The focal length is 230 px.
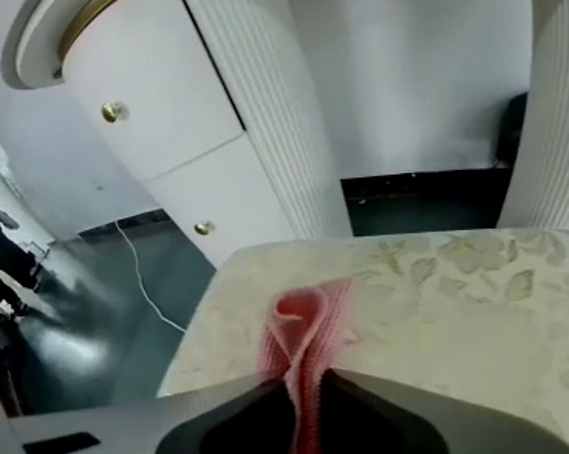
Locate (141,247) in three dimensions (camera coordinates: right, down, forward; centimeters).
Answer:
(-83.6, 10.7, 125.8)

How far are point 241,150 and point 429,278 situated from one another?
0.285 metres

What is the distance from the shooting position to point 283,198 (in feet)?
1.291

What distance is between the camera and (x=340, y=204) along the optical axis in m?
0.533

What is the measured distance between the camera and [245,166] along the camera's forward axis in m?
0.337

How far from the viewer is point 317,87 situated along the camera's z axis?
0.644m

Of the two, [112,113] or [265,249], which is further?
[112,113]

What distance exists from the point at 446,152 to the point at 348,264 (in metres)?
0.724

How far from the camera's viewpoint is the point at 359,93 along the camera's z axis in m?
0.616

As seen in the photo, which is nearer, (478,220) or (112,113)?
(112,113)

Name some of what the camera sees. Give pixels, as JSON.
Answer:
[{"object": "cloth", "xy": [306, 359]}]

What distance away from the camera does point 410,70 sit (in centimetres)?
52.1

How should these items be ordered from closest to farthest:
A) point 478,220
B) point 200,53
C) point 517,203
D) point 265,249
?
point 265,249
point 200,53
point 517,203
point 478,220

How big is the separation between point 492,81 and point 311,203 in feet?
2.046

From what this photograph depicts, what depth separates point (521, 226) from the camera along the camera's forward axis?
1.118 ft

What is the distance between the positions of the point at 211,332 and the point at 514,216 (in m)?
0.595

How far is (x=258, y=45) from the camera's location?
10.67 inches

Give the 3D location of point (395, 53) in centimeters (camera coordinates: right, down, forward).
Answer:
(27.9, -47.1, 50.6)
